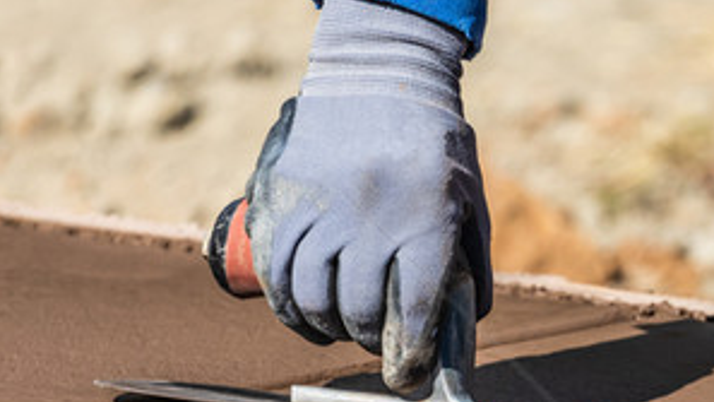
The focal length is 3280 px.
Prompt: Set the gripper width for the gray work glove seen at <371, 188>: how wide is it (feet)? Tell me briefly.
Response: Around 0.4 ft, I'd say.

